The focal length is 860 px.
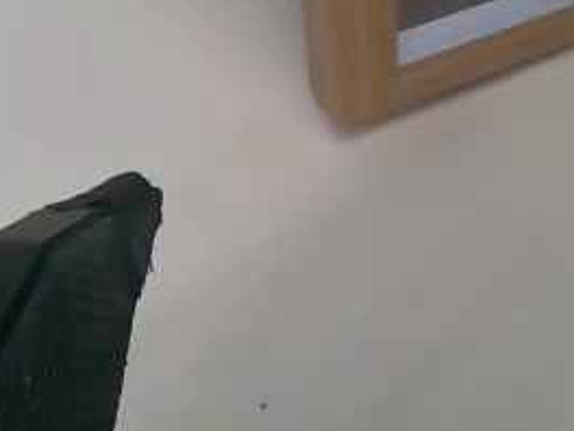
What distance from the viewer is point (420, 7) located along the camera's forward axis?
228mm

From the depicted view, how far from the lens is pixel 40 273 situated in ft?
0.249

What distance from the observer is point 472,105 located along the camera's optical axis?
0.261m

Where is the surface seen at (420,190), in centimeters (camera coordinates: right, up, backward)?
(3.9, 0.7, -24.8)

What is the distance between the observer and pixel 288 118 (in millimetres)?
257

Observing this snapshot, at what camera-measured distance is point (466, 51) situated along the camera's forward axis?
237mm

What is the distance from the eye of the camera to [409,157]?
0.827 ft

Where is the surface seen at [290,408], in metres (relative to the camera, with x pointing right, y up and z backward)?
(0.001, -0.045, -0.209)

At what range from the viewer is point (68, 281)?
8.0 centimetres

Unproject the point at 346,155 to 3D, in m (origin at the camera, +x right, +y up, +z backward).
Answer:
(0.017, 0.018, -0.252)

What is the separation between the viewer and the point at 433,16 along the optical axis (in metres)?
0.232

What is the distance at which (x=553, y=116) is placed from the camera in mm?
260
